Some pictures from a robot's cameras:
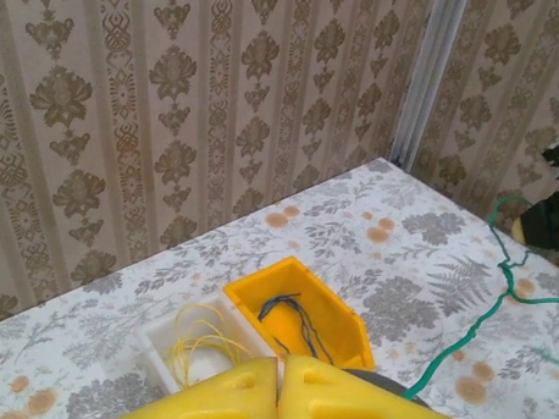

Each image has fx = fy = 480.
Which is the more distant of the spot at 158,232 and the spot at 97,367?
spot at 158,232
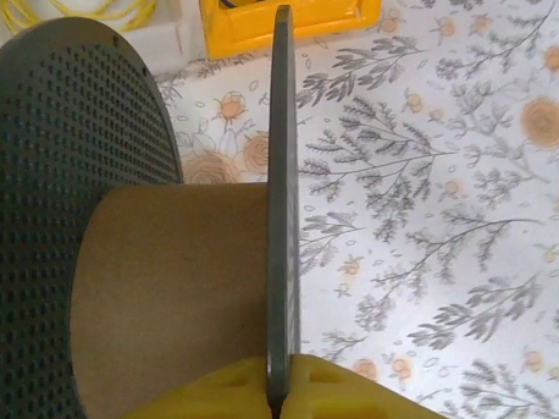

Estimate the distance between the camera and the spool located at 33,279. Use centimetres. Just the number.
12
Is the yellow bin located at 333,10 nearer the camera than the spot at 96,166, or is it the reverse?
spot at 96,166
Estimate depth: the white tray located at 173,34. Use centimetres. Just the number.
28
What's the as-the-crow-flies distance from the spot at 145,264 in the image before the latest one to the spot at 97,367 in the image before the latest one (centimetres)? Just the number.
19
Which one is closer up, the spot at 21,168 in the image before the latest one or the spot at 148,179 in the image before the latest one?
spot at 21,168 in the image before the latest one
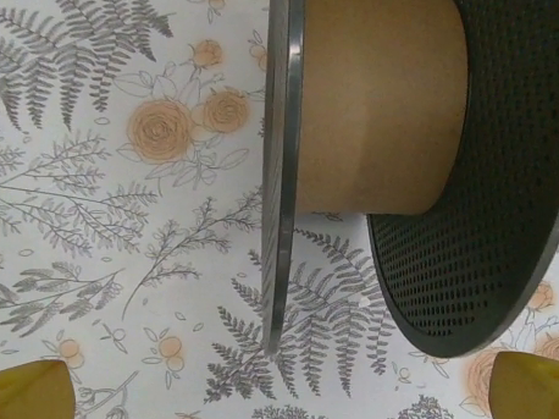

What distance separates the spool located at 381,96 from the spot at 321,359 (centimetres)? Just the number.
18
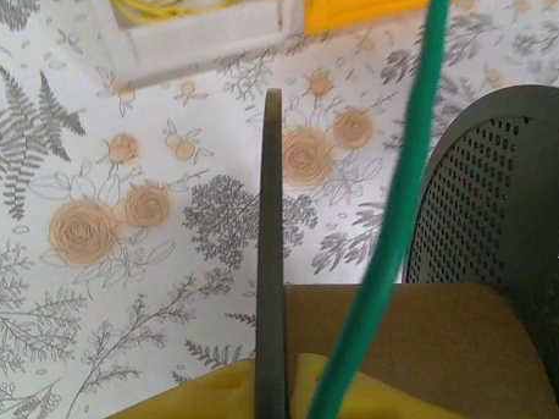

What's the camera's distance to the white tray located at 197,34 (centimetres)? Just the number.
28
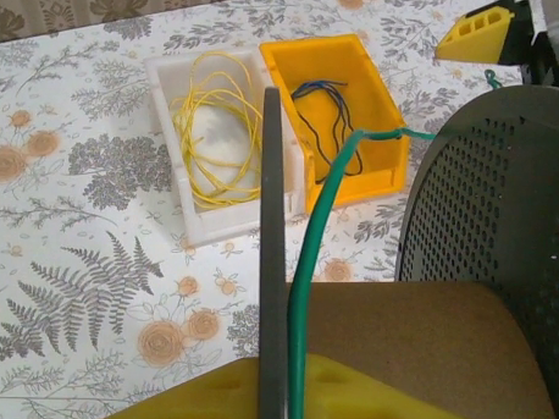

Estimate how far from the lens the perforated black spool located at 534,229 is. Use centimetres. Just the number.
12
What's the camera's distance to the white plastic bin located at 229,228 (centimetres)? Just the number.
46
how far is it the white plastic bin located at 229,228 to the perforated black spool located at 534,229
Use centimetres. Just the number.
35
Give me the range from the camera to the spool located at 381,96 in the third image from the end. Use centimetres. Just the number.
15
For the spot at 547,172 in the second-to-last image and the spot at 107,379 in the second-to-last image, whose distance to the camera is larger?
spot at 107,379 in the second-to-last image
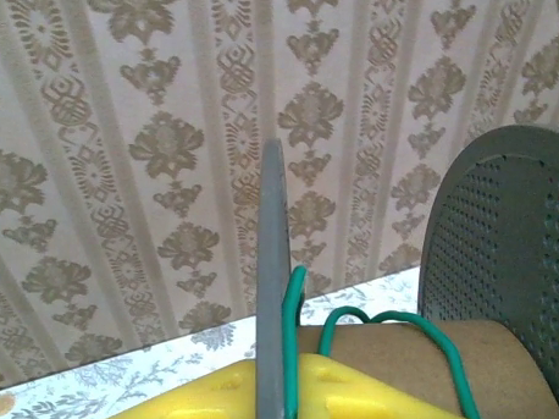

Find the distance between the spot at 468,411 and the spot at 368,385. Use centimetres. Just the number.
4
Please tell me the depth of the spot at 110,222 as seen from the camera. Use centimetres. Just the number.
47
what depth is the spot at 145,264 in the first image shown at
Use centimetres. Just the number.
73
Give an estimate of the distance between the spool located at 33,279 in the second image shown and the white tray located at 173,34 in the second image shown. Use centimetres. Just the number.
21
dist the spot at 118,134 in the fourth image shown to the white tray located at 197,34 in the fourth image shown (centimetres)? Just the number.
8
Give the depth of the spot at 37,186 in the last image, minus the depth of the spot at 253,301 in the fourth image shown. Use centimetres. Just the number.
12
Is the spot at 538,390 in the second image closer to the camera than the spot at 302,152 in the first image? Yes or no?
Yes.
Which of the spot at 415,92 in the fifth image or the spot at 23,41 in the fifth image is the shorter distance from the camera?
spot at 23,41 in the fifth image
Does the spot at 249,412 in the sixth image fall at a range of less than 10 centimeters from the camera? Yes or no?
Yes.
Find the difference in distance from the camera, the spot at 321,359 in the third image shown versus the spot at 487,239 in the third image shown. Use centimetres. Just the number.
14
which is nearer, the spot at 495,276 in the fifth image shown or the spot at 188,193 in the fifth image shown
spot at 495,276 in the fifth image shown
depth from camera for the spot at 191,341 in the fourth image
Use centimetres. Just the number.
29
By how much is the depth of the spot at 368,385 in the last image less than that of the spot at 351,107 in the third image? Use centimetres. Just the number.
8
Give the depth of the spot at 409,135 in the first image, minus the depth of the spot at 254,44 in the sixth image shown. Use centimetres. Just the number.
64
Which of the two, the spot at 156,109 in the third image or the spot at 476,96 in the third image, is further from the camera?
spot at 156,109 in the third image
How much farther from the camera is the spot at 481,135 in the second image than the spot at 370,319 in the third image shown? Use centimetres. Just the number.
7
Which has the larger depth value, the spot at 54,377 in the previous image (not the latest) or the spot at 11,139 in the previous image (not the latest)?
spot at 11,139 in the previous image (not the latest)
